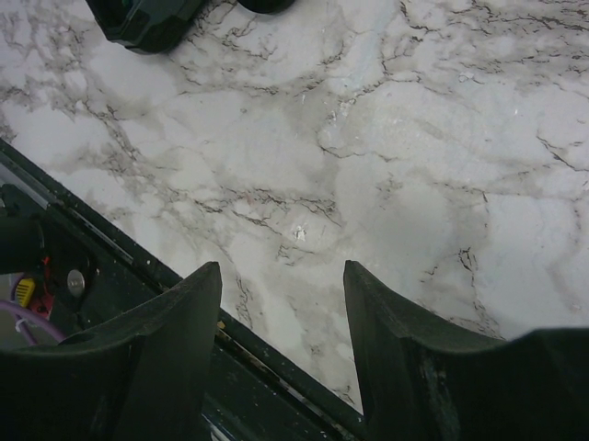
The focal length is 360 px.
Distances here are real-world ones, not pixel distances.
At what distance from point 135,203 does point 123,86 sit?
112 millimetres

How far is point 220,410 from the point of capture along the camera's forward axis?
0.294 meters

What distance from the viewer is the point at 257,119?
0.883ft

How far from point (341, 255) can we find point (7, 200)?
435 millimetres

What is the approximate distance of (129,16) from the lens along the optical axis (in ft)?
0.847

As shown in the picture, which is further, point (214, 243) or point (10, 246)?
point (10, 246)

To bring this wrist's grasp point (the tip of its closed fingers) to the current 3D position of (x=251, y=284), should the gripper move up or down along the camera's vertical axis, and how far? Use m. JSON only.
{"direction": "down", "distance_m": 0.028}

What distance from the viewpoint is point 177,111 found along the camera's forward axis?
308 millimetres

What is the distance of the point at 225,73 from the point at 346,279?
212 millimetres

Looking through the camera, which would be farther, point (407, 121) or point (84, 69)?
point (84, 69)

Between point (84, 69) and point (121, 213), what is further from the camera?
point (84, 69)

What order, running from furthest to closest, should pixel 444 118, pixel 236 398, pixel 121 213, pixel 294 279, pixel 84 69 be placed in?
pixel 84 69 → pixel 121 213 → pixel 236 398 → pixel 294 279 → pixel 444 118

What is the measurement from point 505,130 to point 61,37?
0.445 m

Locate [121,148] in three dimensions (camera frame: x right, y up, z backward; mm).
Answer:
(-169, 71, -346)

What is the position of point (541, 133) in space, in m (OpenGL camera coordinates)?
(0.126, 0.046, -0.185)

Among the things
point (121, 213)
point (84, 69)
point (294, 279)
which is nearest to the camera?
point (294, 279)

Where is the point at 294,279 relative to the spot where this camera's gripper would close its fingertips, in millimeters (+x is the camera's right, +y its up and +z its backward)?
(4, -21, -109)

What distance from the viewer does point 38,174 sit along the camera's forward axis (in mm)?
420

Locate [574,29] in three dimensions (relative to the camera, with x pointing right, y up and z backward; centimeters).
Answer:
(13.7, 9.5, -17.7)

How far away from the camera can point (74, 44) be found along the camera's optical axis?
1.239 ft

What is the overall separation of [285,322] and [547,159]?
189 millimetres

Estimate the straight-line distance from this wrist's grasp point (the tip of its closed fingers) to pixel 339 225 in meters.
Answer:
0.099

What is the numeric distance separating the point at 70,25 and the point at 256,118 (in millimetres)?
272

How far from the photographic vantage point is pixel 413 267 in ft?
0.715

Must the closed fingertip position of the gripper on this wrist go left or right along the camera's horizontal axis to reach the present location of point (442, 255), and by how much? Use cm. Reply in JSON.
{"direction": "right", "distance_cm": 9.1}

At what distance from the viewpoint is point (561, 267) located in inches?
7.17

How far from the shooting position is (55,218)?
400mm
